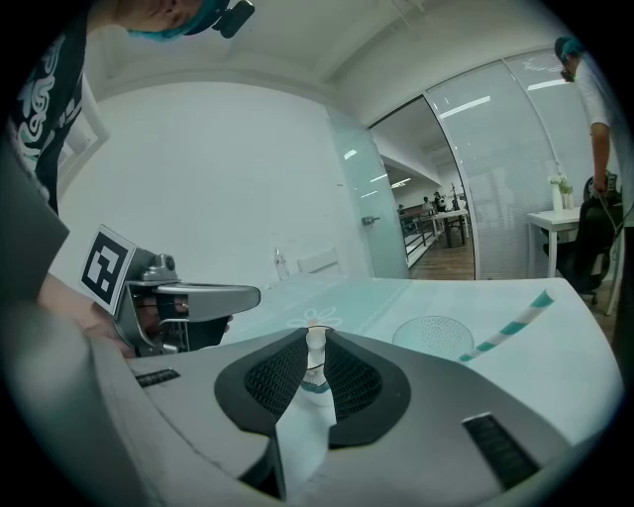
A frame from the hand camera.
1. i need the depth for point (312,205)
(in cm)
Maybe 112.4 cm.
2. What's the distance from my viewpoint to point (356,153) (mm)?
Estimated at 1408 mm.
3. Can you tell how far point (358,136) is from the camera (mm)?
About 1489 mm from the camera.
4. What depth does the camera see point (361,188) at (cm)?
Maybe 136.7 cm.
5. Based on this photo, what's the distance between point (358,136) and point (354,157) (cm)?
Roughly 43.6 cm.
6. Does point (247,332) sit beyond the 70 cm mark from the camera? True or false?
False.
